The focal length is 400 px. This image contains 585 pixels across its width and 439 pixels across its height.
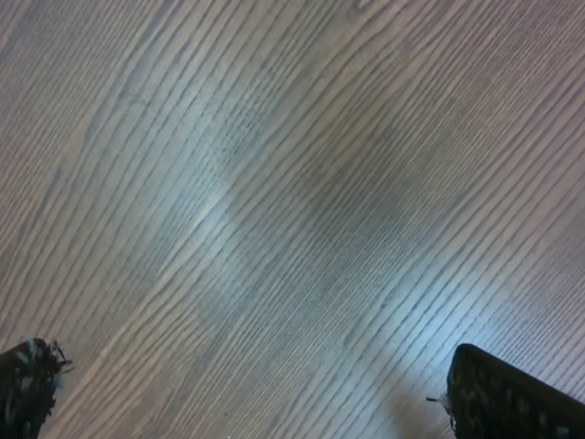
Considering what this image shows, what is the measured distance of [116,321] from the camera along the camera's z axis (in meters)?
0.341

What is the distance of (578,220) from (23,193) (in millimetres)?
469

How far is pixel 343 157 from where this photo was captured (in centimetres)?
32.9

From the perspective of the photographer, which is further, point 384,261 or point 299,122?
point 384,261

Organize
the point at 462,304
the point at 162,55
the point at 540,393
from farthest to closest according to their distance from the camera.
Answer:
the point at 462,304 → the point at 162,55 → the point at 540,393

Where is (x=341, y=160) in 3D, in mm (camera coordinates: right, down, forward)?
(40, -49, 329)

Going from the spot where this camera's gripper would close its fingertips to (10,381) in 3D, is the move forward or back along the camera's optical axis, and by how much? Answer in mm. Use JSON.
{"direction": "back", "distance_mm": 25}

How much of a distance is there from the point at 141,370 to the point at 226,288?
111mm

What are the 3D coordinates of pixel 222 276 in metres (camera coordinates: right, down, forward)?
(-0.061, 0.049, 0.340)

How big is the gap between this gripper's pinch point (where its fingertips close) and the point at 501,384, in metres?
0.051

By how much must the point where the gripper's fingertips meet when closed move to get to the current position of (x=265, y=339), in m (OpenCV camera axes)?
(-0.017, 0.072, 0.257)

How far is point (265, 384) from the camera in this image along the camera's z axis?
359mm

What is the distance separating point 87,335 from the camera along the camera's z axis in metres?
0.341

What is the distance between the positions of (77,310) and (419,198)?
313 millimetres

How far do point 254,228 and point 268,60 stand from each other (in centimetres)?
13.6

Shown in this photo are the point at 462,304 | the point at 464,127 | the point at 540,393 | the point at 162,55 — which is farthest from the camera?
the point at 462,304

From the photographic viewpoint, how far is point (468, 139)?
0.333m

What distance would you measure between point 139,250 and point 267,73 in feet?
0.598

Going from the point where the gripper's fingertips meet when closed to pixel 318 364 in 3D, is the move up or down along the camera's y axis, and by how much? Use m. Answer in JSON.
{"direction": "down", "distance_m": 0.095}

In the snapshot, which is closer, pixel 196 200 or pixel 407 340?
pixel 196 200

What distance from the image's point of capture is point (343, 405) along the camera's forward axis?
367mm

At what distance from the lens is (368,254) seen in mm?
344

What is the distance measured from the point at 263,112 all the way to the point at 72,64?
0.522 feet

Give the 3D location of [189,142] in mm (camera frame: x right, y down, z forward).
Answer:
(-85, -64, 319)

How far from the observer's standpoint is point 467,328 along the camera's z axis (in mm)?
361

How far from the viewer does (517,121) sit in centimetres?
33.3
